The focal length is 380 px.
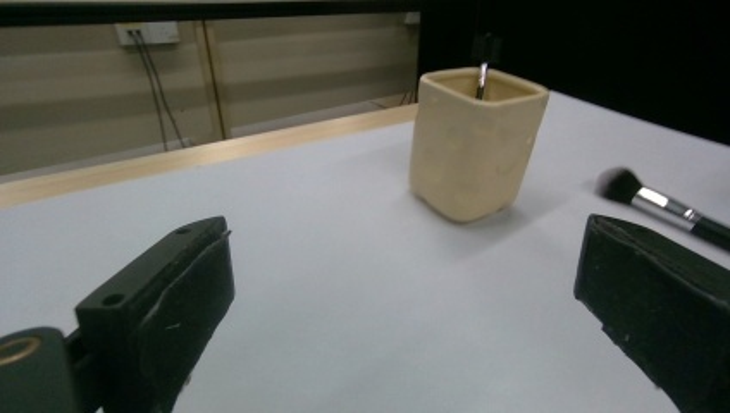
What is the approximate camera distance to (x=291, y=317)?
0.765 feet

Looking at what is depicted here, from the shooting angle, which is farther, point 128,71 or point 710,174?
point 128,71

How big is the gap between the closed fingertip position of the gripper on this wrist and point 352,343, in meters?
0.130

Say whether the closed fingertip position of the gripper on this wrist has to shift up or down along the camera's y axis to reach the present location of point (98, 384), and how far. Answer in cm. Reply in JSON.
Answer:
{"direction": "down", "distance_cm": 2.1}

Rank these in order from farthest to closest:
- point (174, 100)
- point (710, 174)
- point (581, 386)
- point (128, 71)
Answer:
1. point (174, 100)
2. point (128, 71)
3. point (710, 174)
4. point (581, 386)

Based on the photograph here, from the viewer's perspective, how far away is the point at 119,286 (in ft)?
0.201

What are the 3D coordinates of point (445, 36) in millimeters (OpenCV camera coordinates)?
(288, -617, 1350)

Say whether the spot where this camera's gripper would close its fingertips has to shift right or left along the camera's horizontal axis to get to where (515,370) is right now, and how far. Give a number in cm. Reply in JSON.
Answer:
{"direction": "right", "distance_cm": 7.5}

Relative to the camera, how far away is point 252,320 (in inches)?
9.03

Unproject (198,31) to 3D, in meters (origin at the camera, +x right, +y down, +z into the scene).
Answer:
(-0.572, -0.602, 1.275)

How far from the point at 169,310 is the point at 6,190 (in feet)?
1.480

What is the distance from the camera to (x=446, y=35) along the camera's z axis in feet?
4.387

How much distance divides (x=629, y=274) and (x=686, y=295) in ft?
0.040

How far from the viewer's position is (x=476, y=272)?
0.273m

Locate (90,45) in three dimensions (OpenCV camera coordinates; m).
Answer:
(-0.829, -0.487, 1.117)

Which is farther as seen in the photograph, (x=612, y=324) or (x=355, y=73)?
(x=355, y=73)

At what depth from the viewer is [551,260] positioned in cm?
28.7

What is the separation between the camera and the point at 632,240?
0.078 metres

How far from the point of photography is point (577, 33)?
931mm

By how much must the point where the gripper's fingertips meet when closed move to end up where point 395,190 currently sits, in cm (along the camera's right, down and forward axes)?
(1.9, -2.4, 24.7)

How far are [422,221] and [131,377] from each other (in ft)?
0.912

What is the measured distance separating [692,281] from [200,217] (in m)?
0.315

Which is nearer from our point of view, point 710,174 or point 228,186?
point 228,186

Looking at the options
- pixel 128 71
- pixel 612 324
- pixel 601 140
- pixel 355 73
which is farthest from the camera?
pixel 355 73

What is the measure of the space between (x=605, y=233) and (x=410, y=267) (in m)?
0.196

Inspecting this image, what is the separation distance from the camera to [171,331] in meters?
0.067

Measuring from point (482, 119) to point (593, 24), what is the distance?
2.857 ft
